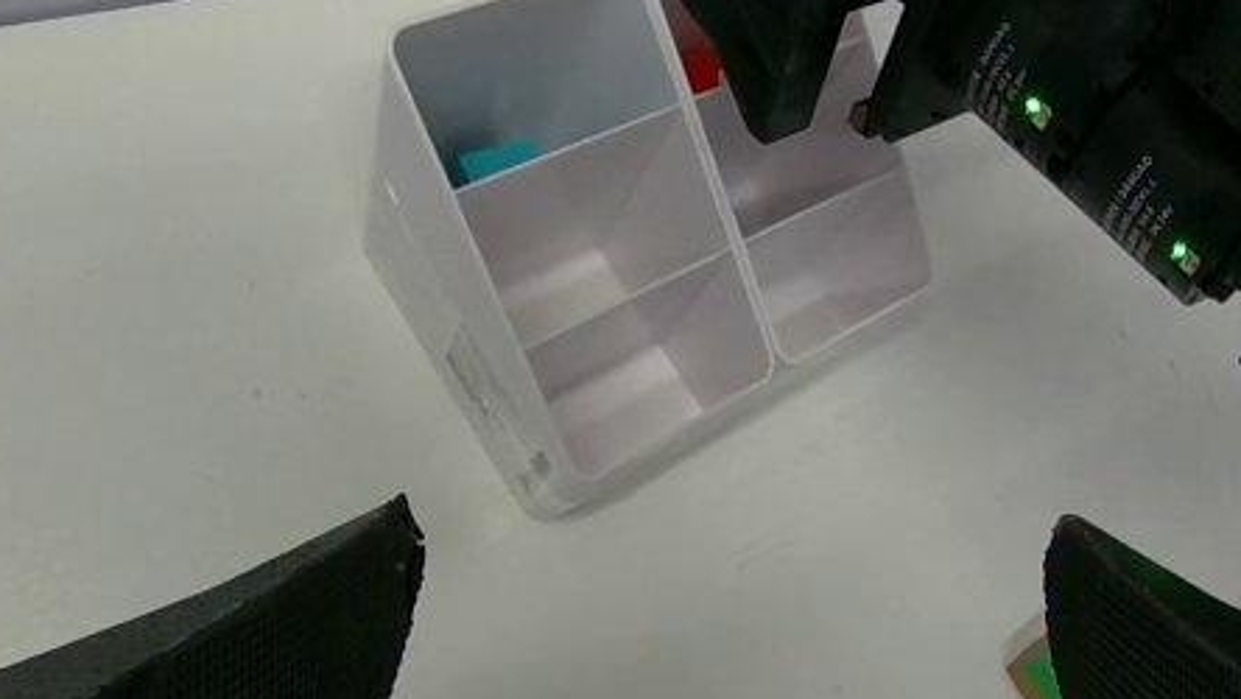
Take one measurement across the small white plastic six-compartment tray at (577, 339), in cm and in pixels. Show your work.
Real size ≈ 21.5 cm
Edges: (410, 319), (870, 48)
Size in pixels = sqrt((870 - 410)^2 + (319 - 48)^2) = 534 px
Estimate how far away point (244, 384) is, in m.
0.409
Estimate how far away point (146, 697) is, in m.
0.086
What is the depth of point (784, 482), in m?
0.491
